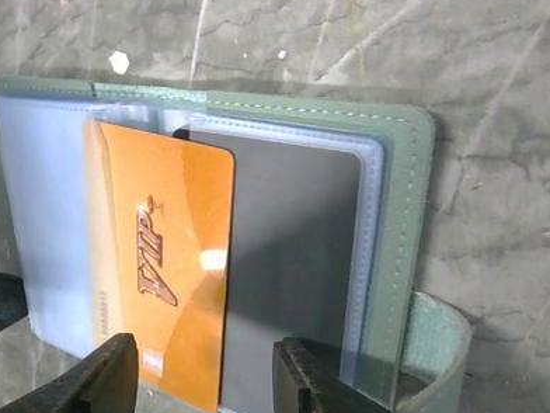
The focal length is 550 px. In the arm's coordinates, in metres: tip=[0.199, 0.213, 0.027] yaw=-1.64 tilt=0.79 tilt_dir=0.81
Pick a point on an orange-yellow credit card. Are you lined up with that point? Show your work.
Orange-yellow credit card: pixel (157, 191)
Spot straight below the gripper: (239, 325)
Gap right in the picture ≈ -0.027 m
Gap up in the picture ≈ 0.034 m
Picture right, in the arm's axes = (cos(yaw), sin(yaw)) = (cos(-1.64), sin(-1.64)) = (-0.069, -0.998)
Picture up, in the arm's axes = (-sin(yaw), cos(yaw)) = (0.998, -0.069)
Move = gap right × picture right + gap up × picture up = -0.027 × (-0.069, -0.998) + 0.034 × (0.998, -0.069) = (0.036, 0.025) m
Target = tip + move = (0.199, 0.213) + (0.036, 0.025) = (0.235, 0.238) m
Length of the move = √(0.036² + 0.025²) = 0.044 m
Lined up (within 0.02 m)? 0.044 ≥ 0.02, so no
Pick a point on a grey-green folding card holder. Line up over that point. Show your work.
Grey-green folding card holder: pixel (414, 335)
Spot straight below the gripper: (239, 325)
Gap right in the picture ≈ 0.047 m
Gap up in the picture ≈ 0.008 m
Picture right, in the arm's axes = (cos(yaw), sin(yaw)) = (cos(-1.64), sin(-1.64)) = (-0.069, -0.998)
Picture up, in the arm's axes = (-sin(yaw), cos(yaw)) = (0.998, -0.069)
Move = gap right × picture right + gap up × picture up = 0.047 × (-0.069, -0.998) + 0.008 × (0.998, -0.069) = (0.005, -0.047) m
Target = tip + move = (0.199, 0.213) + (0.005, -0.047) = (0.204, 0.166) m
Length of the move = √(0.005² + (-0.047)²) = 0.047 m
Lined up before moving (within 0.02 m)? 0.047 ≥ 0.02, so no
